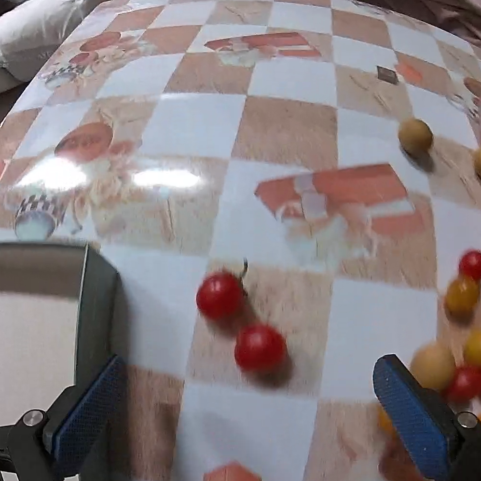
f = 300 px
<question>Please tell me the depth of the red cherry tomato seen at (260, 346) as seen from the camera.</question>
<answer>13 cm.</answer>
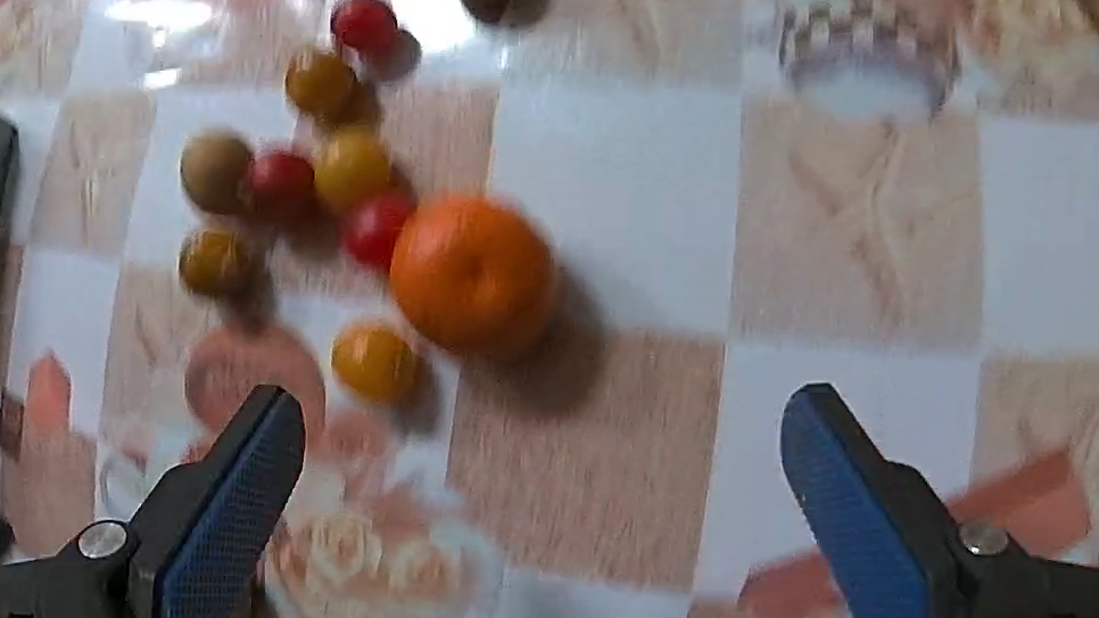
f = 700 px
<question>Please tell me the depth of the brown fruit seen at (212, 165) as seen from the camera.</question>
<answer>19 cm.</answer>
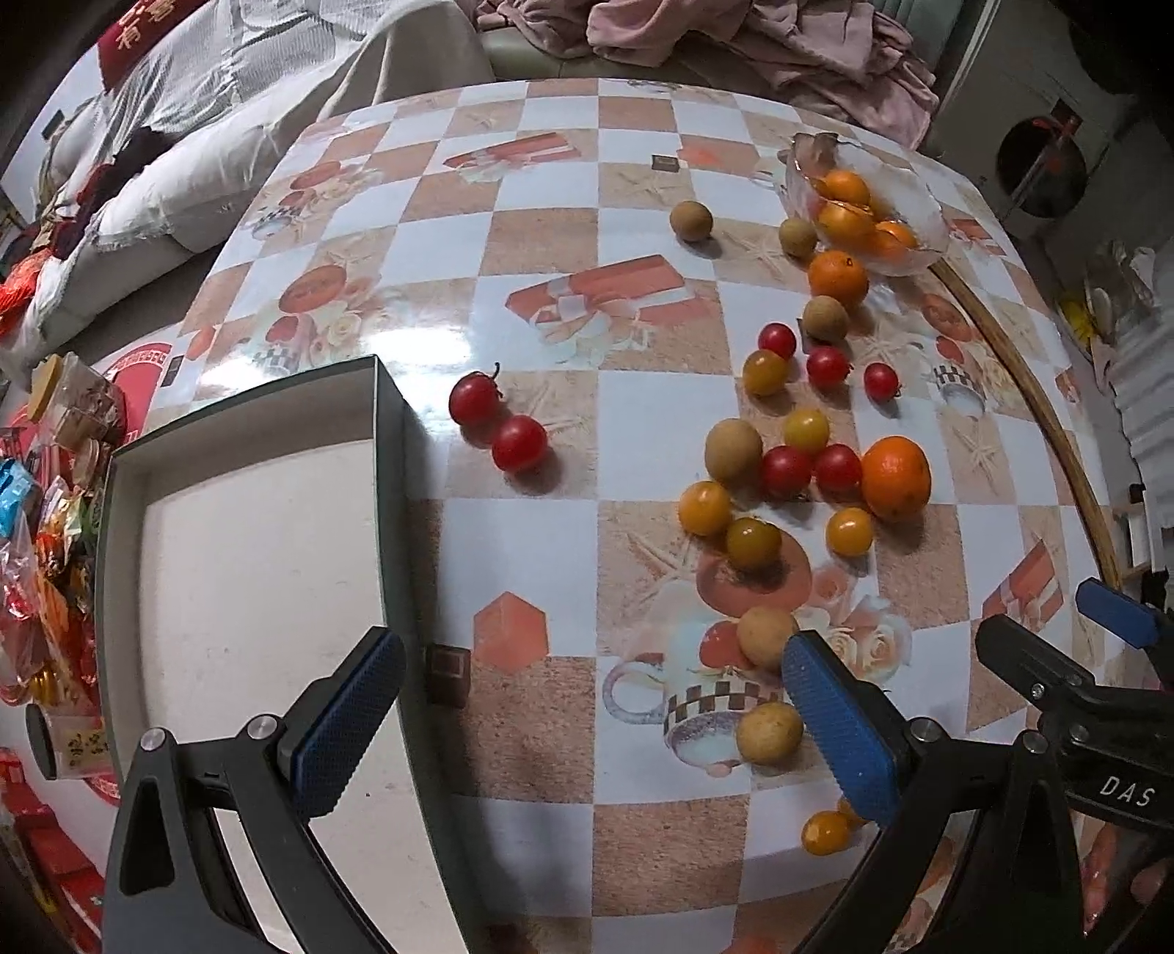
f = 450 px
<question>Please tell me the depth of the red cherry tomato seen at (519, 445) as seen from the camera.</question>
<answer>18 cm.</answer>
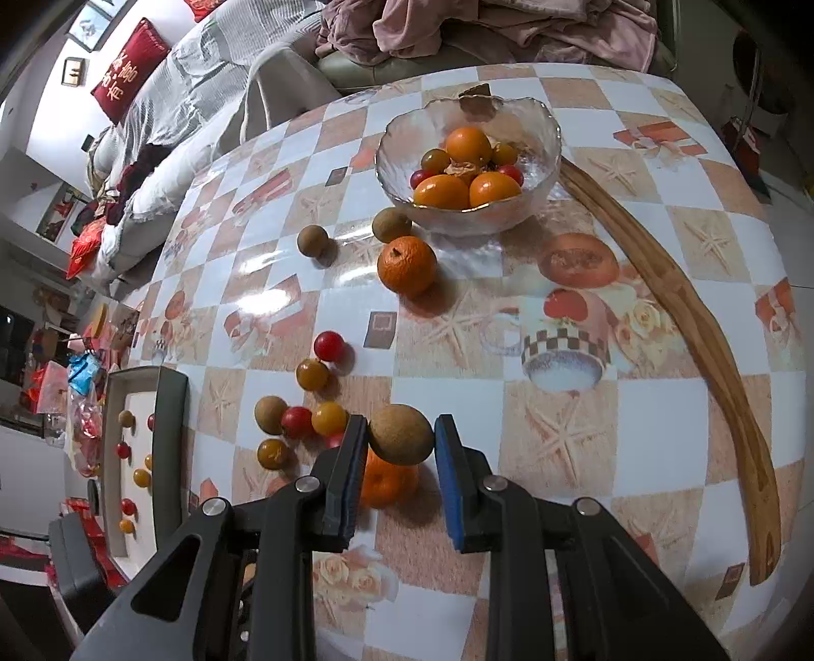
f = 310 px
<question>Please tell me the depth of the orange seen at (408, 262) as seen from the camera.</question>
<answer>17 cm.</answer>
